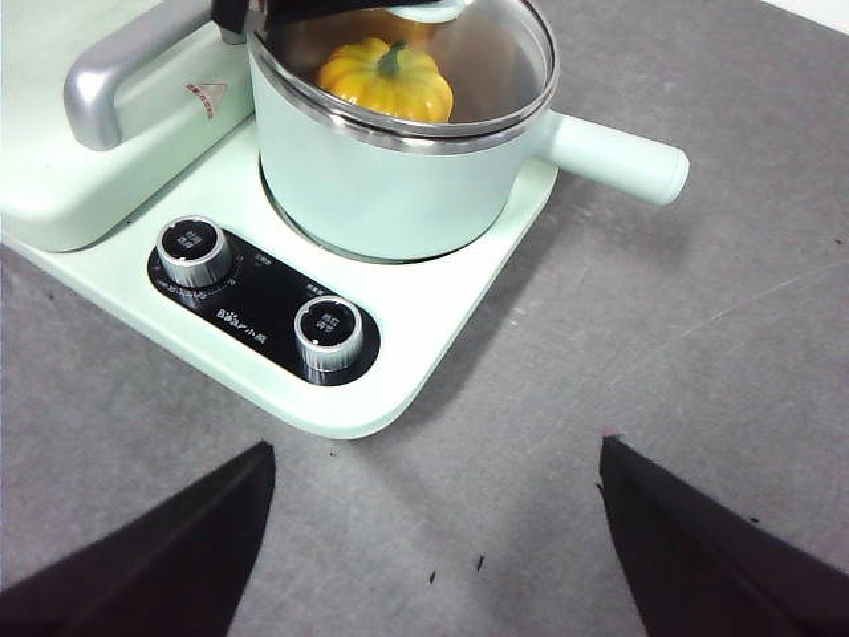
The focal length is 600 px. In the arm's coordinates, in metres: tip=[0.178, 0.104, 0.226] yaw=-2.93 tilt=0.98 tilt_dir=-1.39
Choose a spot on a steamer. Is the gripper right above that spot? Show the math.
Steamer: pixel (398, 173)
Where the gripper would land: (411, 620)
Gap right in the image: about -0.015 m
Gap up in the image: about 0.165 m
Image right, in the arm's axes = (cos(yaw), sin(yaw)) = (cos(-2.93), sin(-2.93)) = (-0.978, -0.210)
Image up, in the arm's axes = (-sin(yaw), cos(yaw)) = (0.210, -0.978)
Move = gap right * image right + gap up * image up = -0.015 * (-0.978, -0.210) + 0.165 * (0.210, -0.978) = (0.049, -0.158) m
Goal = tip + move = (0.178, 0.104) + (0.049, -0.158) = (0.227, -0.054) m
Length of the move = sqrt(0.049^2 + (-0.158)^2) = 0.165 m
Lined up (within 0.02 m)? 0.165 >= 0.02, so no
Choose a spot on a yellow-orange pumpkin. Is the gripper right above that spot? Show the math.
Yellow-orange pumpkin: pixel (385, 78)
Where the gripper would land: (411, 620)
Gap right in the image: about -0.026 m
Gap up in the image: about 0.257 m
Image right, in the arm's axes = (cos(yaw), sin(yaw)) = (cos(-2.93), sin(-2.93)) = (-0.978, -0.210)
Image up, in the arm's axes = (-sin(yaw), cos(yaw)) = (0.210, -0.978)
Move = gap right * image right + gap up * image up = -0.026 * (-0.978, -0.210) + 0.257 * (0.210, -0.978) = (0.079, -0.246) m
Goal = tip + move = (0.178, 0.104) + (0.079, -0.246) = (0.257, -0.142) m
Length of the move = sqrt(0.079^2 + (-0.246)^2) = 0.258 m
Lined up (within 0.02 m)? 0.258 >= 0.02, so no
